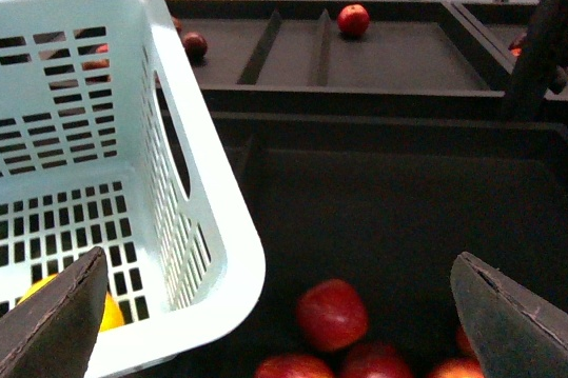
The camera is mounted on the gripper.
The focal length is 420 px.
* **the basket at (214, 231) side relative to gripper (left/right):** Left.
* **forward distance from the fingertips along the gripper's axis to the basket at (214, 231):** 9.4 cm.
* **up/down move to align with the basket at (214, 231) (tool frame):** Down 6.4 cm.
